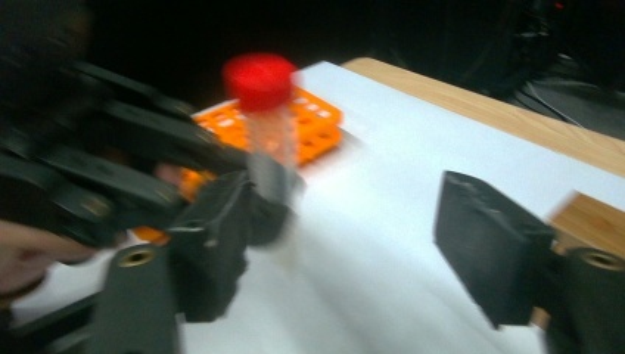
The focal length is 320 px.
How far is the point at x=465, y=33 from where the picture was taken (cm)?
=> 133.8cm
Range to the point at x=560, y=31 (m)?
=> 1.592m
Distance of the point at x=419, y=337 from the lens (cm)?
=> 21.4cm
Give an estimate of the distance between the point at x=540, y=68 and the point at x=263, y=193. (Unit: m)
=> 2.041m
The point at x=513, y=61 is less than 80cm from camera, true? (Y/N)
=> N
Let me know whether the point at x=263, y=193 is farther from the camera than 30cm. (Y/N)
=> N
